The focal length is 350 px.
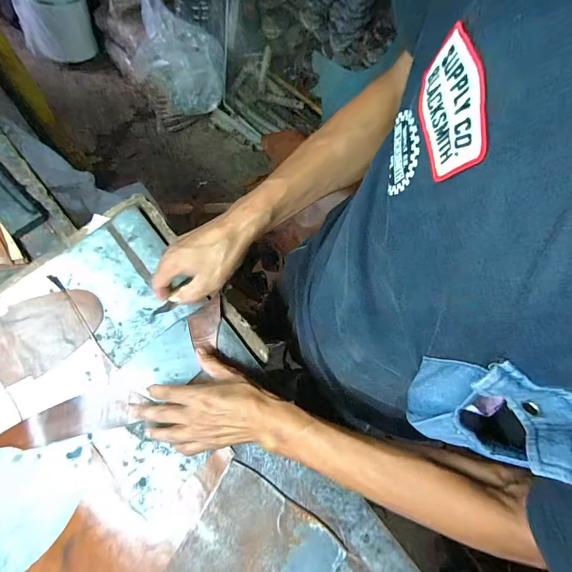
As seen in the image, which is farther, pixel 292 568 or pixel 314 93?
pixel 314 93

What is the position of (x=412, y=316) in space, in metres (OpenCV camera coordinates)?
(0.100, 0.025, 0.281)

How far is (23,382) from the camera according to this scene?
0.433 m

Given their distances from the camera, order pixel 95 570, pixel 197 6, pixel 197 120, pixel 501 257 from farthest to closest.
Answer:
pixel 197 120, pixel 197 6, pixel 95 570, pixel 501 257

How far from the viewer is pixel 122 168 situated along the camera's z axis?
1525 mm

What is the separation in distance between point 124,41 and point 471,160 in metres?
1.941

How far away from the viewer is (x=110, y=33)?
5.239ft

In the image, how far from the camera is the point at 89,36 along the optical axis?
1.704m

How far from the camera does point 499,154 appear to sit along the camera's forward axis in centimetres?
18.9

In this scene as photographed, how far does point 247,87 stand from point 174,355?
163.6 cm

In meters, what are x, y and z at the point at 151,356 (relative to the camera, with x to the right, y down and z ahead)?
(-0.180, 0.094, 0.453)

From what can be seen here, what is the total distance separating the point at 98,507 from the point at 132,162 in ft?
4.918

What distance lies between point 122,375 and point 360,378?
304 mm

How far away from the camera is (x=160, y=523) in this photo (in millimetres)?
394

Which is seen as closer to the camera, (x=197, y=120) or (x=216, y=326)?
(x=216, y=326)

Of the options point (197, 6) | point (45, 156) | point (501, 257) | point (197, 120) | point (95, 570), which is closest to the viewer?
point (501, 257)

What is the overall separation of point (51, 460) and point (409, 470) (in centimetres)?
41.6

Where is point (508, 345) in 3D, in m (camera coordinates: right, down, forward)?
(0.121, 0.033, 0.193)

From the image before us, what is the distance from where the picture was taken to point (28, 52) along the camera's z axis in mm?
1688

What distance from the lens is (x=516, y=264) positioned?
0.611 feet

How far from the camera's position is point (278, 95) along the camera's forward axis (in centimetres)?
159.3

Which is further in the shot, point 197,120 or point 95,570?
point 197,120

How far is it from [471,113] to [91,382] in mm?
482
